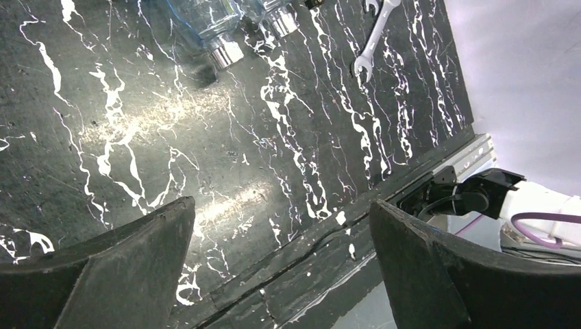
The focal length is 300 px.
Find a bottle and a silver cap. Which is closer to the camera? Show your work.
Bottle: at (275, 13), depth ≈ 36.0 cm
Silver cap: at (227, 54), depth ≈ 32.0 cm
Comparison: 32.0 < 36.0
Closer to the camera: silver cap
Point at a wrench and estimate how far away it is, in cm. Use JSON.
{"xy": [364, 61], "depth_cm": 50.7}
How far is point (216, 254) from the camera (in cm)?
36.5
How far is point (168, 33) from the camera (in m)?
0.34
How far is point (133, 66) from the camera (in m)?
0.32
